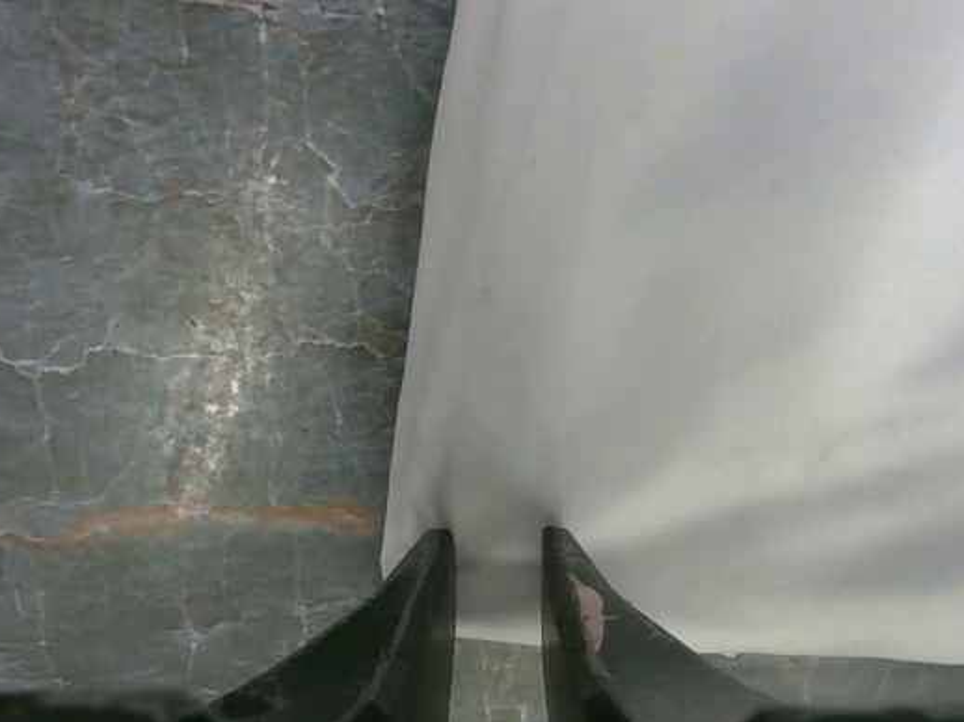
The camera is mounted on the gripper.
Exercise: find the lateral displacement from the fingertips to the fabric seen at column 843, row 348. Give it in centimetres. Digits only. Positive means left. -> -6.2
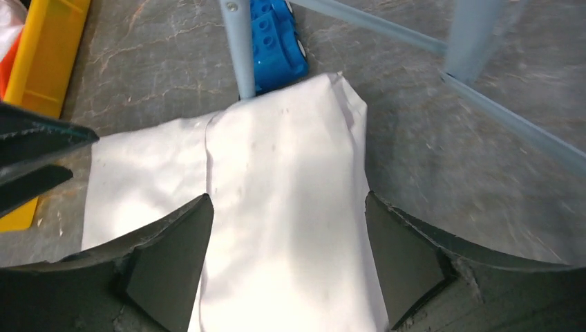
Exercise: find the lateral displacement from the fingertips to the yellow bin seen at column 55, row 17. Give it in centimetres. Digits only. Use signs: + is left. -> 29.2
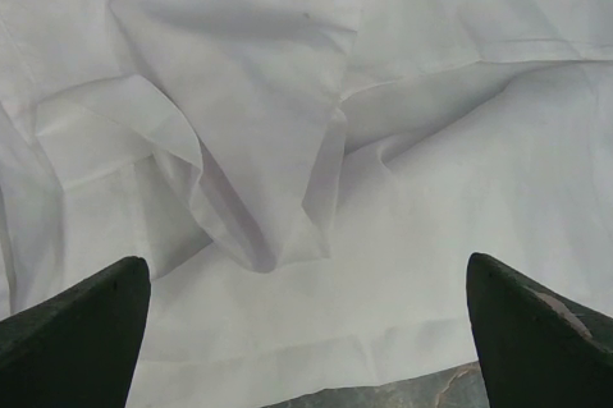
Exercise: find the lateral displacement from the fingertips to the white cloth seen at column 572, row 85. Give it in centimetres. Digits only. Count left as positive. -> -17.3
